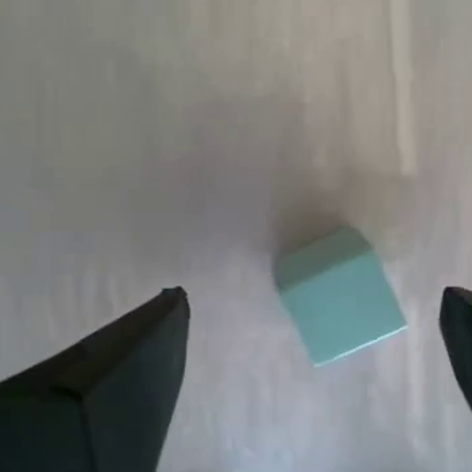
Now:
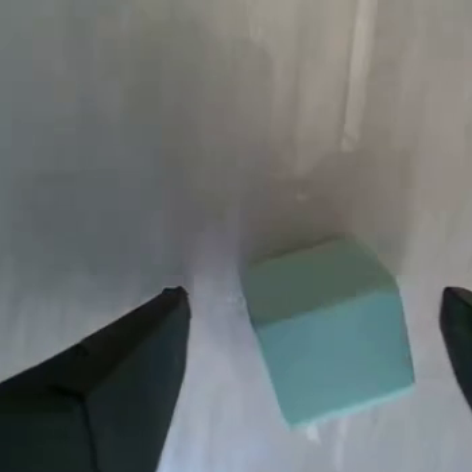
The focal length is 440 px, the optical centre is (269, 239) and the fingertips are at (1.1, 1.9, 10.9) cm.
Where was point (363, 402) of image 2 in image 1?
[369, 341]
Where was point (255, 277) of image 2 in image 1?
[281, 262]
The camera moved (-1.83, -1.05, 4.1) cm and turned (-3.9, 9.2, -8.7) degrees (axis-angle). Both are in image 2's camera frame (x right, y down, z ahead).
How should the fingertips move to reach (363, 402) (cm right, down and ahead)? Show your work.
Match in image 1: (369, 341)
Lens distortion: small
Corrected for the turn = (369, 341) rotated by (3.9, -9.2, 8.7) degrees = (282, 316)
Disparity in y = 316 - 402 = -86 px
Pixels from centre = 316 - 239 = 77 px
Depth = (focal length · move down - pixels from centre · move ahead) / disparity = (440 · (-1.05) - 77 · 4.1) / (-86) = (-462 - 315.7) / (-86) = -777.7 / (-86) = 9.0 cm
Right of the camera = (x - centre x) · depth / focal length = (363 - 269) · 9.0 / 440 = 1.9 cm
Down from the camera = (y - centre y) · depth / focal length = (402 - 239) · 9.0 / 440 = 3.3 cm
Offset = (right, down, depth) - fingertips = (1.9, 3.3, 9.0) - (1.1, 1.9, 10.9) = (0.8, 1.4, -1.9) cm
If I closed now, would that point be between the fingertips? yes
